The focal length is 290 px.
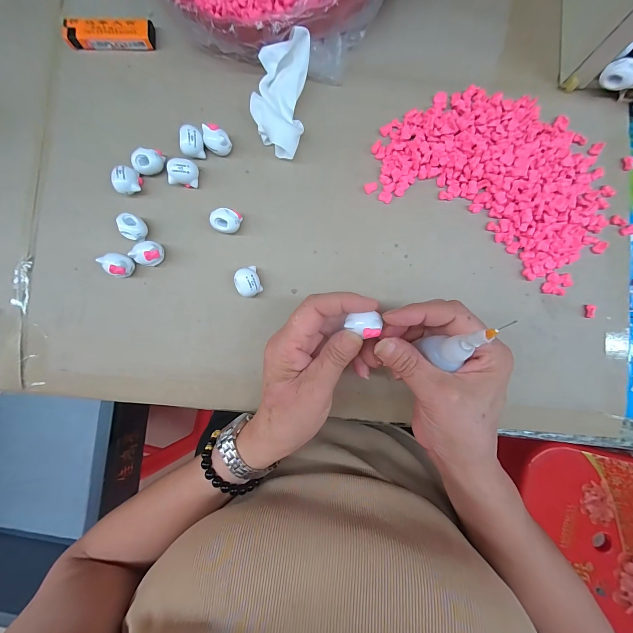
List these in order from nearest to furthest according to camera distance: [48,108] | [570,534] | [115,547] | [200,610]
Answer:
[200,610] → [115,547] → [48,108] → [570,534]

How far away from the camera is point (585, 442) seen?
265 mm

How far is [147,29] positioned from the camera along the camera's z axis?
0.914 ft

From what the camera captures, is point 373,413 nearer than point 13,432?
Yes

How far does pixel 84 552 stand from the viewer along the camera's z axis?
24.7cm

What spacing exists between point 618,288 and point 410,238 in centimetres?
18.7

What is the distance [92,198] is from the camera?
28.8cm

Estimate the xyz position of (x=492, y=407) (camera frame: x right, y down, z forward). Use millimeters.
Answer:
(111, 57, 185)

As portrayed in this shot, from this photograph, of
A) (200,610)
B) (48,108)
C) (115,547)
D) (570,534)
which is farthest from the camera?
(570,534)

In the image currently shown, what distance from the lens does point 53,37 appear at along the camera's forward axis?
0.29 m

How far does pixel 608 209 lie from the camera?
0.863 feet

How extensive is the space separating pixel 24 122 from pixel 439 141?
399 millimetres

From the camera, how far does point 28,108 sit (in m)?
0.29

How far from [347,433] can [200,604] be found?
183mm

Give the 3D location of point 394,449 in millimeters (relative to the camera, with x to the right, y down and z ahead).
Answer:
(81, 139, 306)

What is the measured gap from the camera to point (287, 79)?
25.0cm

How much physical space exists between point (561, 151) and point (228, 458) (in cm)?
37.9

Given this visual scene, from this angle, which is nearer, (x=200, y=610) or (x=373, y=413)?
(x=200, y=610)

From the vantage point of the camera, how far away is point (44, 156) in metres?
0.28

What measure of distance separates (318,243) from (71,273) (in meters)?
0.23

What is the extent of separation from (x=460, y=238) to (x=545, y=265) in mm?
73

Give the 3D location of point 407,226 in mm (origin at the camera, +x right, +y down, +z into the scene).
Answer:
(84, -82, 270)
